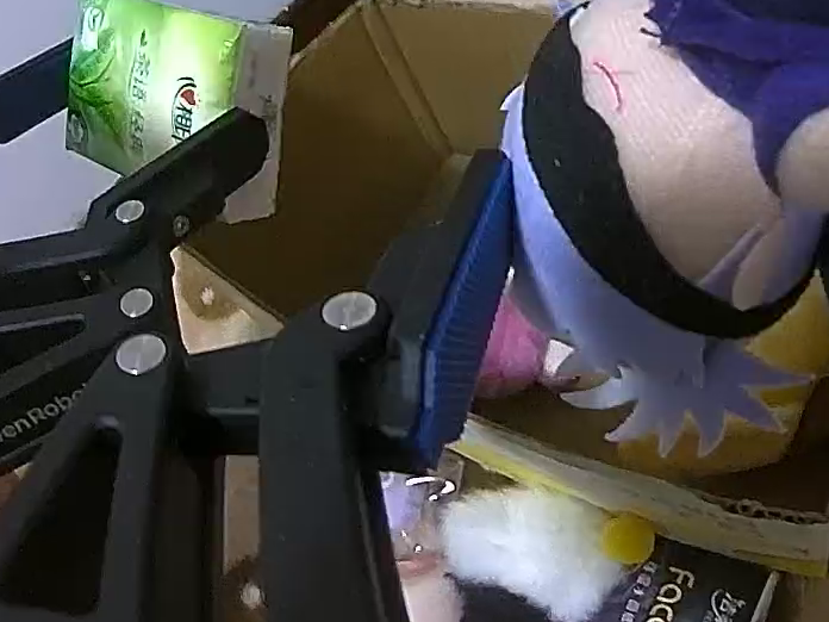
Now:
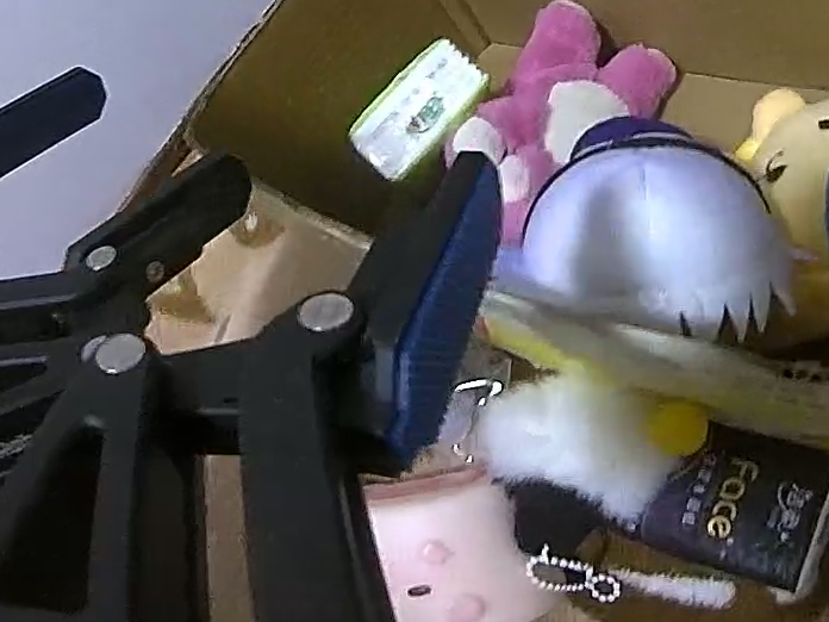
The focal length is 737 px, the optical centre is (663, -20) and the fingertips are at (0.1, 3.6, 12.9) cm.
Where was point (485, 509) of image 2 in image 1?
[434, 599]
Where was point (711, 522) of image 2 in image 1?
out of view
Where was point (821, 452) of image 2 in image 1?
[754, 566]
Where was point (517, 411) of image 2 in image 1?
[479, 519]
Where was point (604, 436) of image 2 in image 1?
[558, 545]
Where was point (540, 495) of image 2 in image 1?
[492, 596]
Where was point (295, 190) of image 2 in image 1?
[248, 278]
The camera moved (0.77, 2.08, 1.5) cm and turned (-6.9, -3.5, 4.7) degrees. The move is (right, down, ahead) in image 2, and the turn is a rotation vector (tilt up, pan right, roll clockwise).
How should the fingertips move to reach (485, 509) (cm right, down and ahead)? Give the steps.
Match in image 1: (434, 599)
Lens distortion: too large to triangulate
Depth ~ 17.3 cm
Right of the camera ~ -5.3 cm
Down from the camera ~ 15.7 cm
Offset = (right, down, depth) - fingertips = (-5.3, 15.7, 17.3) - (0.1, 3.6, 12.9) = (-5.4, 12.1, 4.4) cm
If I closed now, would that point be between the fingertips? no
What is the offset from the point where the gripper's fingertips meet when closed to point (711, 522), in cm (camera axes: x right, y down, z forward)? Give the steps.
Match in image 1: out of view, so can't triangulate
Depth ~ 17.3 cm
Right of the camera ~ 1.4 cm
Down from the camera ~ 15.9 cm
Offset = (right, down, depth) - fingertips = (1.4, 15.9, 17.3) - (0.1, 3.6, 12.9) = (1.3, 12.3, 4.4) cm
If I closed now, would that point be between the fingertips? no
